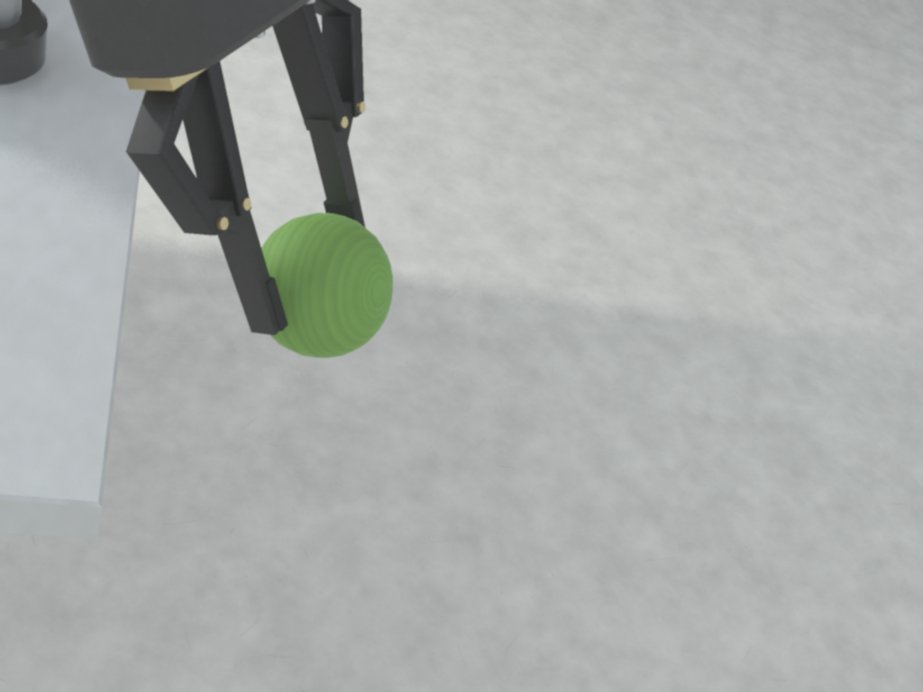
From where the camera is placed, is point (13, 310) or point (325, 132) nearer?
point (325, 132)

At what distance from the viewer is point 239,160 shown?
0.443 metres

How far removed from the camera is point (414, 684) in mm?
1362

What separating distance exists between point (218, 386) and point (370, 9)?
3.765ft

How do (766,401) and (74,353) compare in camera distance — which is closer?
(74,353)

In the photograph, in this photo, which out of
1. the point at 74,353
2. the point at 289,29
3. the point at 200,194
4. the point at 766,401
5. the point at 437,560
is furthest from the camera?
the point at 766,401

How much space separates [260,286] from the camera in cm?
46.8

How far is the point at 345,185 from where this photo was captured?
513mm

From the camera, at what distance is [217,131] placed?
17.08 inches

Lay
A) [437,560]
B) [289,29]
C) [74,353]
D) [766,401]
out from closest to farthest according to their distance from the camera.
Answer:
1. [289,29]
2. [74,353]
3. [437,560]
4. [766,401]

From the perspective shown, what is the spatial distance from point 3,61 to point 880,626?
1305mm

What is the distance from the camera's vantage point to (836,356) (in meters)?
2.048

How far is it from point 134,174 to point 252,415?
0.802m

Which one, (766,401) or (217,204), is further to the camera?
(766,401)

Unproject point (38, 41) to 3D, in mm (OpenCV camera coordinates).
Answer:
(-292, -210, 843)

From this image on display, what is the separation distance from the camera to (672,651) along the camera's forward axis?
4.911ft

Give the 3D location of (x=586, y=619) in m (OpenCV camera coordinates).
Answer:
(0.153, 0.335, 1.495)

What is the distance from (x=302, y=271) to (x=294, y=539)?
1026 millimetres

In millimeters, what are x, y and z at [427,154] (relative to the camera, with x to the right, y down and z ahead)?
(-59, -337, 2149)

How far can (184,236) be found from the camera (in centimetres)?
180.7

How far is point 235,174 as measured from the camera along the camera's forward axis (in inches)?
17.39

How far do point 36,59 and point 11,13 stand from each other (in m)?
0.035

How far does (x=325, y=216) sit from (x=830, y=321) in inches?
69.55
